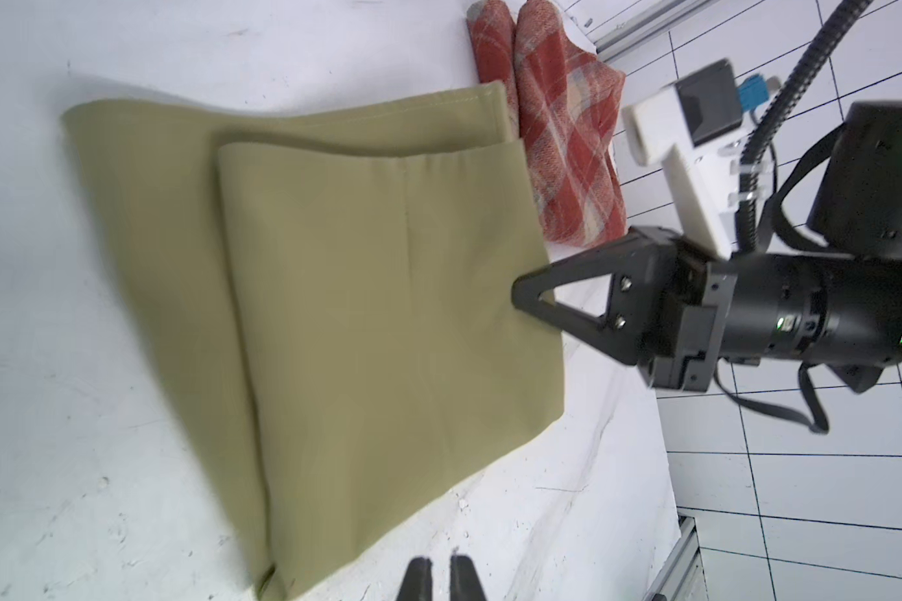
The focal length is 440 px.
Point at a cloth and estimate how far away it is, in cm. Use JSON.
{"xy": [320, 247], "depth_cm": 20.4}
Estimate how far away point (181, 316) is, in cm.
18.1
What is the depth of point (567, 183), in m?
0.41
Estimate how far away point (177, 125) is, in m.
0.19
